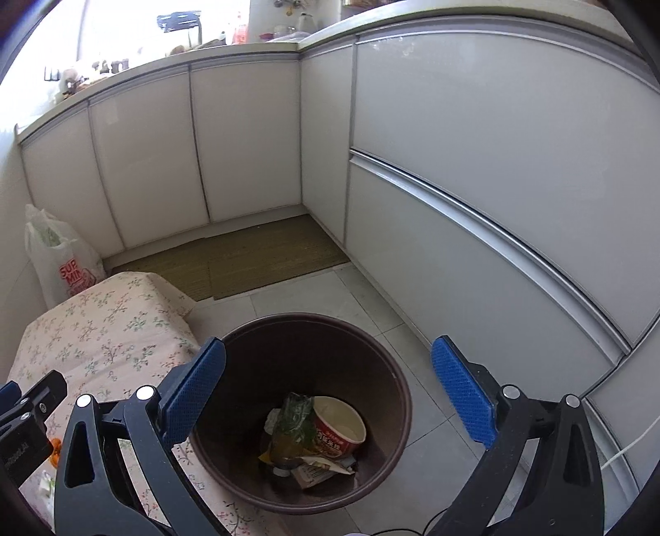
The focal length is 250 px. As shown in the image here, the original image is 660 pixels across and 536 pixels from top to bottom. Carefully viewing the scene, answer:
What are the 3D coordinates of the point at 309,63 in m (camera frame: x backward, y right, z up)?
(-0.653, -0.071, 0.697)

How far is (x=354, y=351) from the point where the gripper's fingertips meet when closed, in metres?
0.22

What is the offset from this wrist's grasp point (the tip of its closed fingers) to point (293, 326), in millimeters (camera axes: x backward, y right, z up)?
(-212, -52, -42)

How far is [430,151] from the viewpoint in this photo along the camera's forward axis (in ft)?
1.26

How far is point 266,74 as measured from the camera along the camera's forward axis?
68.6cm

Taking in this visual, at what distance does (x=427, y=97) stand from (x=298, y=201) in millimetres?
797

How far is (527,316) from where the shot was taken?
287mm

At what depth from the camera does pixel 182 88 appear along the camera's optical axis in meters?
0.58

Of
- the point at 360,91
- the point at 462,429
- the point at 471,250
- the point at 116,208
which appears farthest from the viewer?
the point at 116,208

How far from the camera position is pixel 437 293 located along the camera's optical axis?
47.2 cm

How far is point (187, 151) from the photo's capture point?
73.4cm

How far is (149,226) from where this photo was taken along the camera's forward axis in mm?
815

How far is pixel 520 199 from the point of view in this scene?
0.858 feet

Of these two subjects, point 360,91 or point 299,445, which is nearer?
point 299,445

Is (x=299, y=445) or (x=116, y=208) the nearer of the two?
(x=299, y=445)

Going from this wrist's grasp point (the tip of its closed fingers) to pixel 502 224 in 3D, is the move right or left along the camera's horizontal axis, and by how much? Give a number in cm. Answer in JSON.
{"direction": "right", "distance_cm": 24.6}

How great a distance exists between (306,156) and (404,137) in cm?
55.2

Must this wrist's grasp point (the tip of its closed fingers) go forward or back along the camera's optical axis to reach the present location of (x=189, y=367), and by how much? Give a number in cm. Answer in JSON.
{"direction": "back", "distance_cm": 5.3}

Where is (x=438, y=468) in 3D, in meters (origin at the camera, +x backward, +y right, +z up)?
(-0.368, 0.225, -0.412)

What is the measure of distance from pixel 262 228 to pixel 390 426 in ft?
3.13

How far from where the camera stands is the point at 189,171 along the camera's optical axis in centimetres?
78.2

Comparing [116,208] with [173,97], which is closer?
[173,97]

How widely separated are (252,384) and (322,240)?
710 mm

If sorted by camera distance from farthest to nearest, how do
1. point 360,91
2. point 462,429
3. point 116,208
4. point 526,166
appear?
point 116,208 > point 360,91 > point 462,429 > point 526,166

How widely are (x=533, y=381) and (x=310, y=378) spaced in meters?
0.38

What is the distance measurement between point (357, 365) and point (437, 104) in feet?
1.42

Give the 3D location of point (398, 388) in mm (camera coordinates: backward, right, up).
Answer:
(-262, 78, -137)
